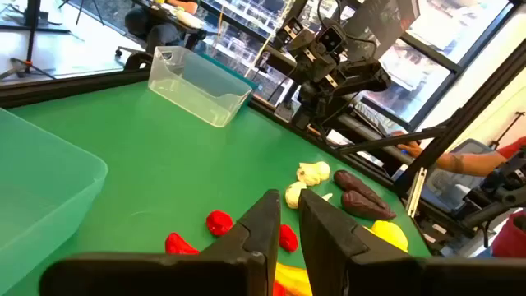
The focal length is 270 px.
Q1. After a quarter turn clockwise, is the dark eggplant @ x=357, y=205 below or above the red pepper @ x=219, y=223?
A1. Below

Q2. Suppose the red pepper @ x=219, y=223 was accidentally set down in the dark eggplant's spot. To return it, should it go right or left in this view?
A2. Left

